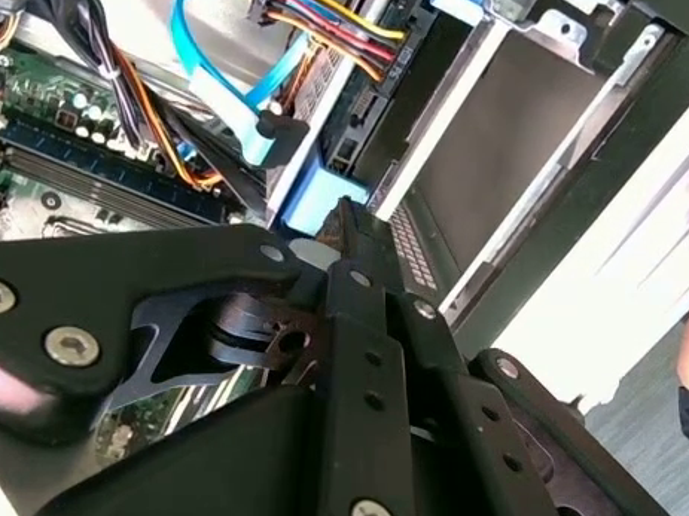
the spot at pixel column 649, row 330 z distance from camera	48.7 centimetres
sensor-to-spot at pixel column 579, row 194 distance	21.1 centimetres
viewer distance to the spot at pixel column 490, row 287	22.9 centimetres
estimated depth of the spot at pixel column 529, row 63	29.2 centimetres
farther target (the spot at pixel column 67, row 231, the spot at pixel column 145, row 252)	The spot at pixel column 67, row 231
